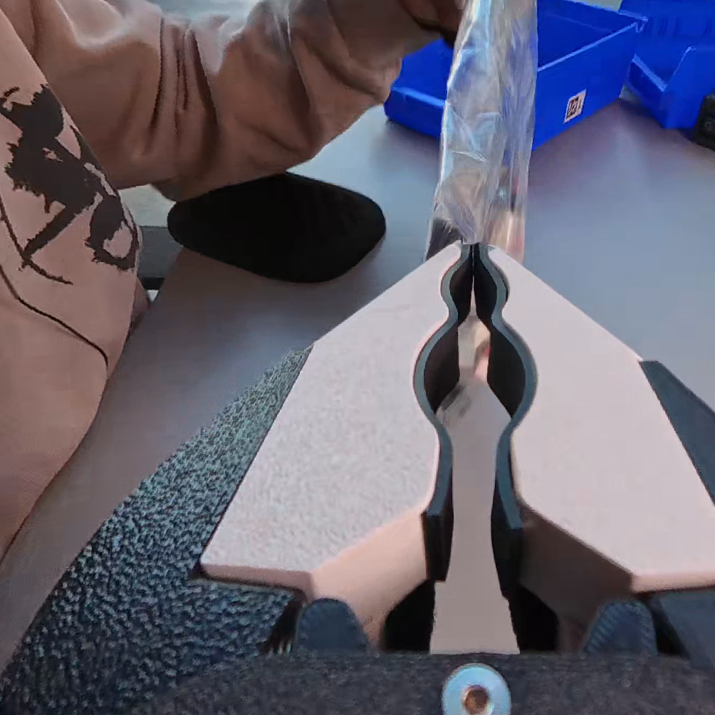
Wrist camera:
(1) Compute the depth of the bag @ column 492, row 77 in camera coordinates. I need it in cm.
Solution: ~14.1cm
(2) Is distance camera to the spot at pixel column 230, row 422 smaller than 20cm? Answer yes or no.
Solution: yes
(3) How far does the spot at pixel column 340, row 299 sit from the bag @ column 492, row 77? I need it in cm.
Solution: ~33.0cm
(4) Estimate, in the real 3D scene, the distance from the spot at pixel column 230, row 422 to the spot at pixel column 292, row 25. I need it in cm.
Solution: ~41.6cm
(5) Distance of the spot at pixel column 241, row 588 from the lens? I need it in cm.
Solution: ~6.9cm
